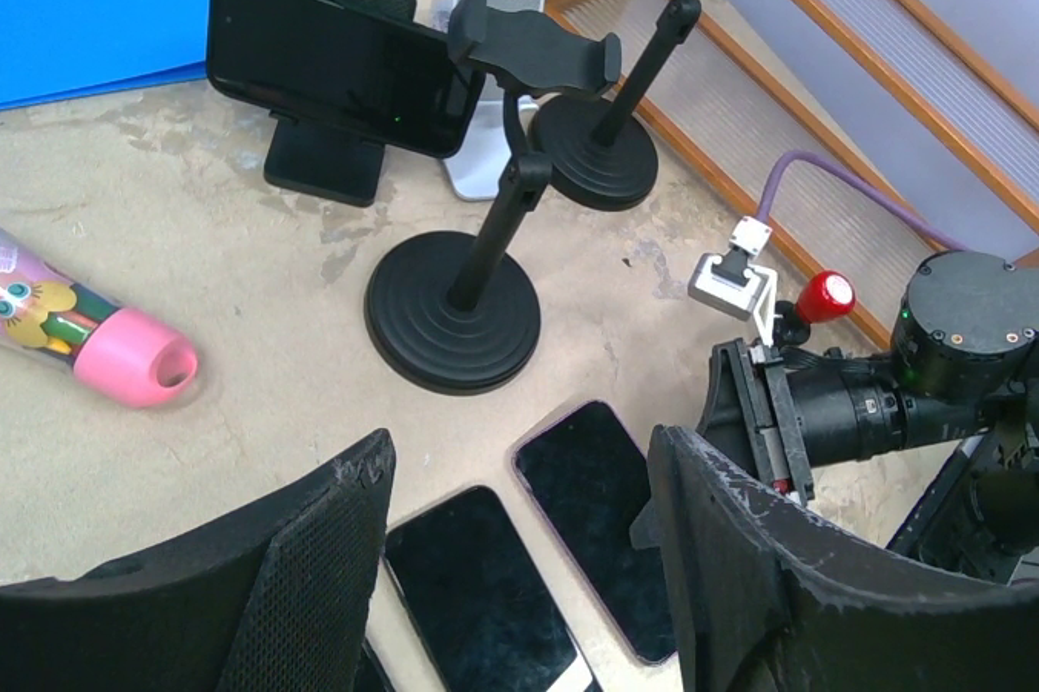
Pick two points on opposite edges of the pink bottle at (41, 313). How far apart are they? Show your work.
True size ~ 3.8 cm
Edge pixels: (24, 350), (60, 274)
Size in pixels = sqrt((60 - 24)**2 + (350 - 274)**2) = 84 px
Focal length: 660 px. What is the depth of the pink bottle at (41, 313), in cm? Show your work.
Distance = focal length * true size / size in pixels = 660 * 3.8 / 84 = 29.9 cm
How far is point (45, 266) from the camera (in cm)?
30.8
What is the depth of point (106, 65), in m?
0.400
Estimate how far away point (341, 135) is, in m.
0.440
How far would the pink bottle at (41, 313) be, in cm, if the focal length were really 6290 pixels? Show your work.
Distance = focal length * true size / size in pixels = 6290 * 3.8 / 84 = 284.5 cm
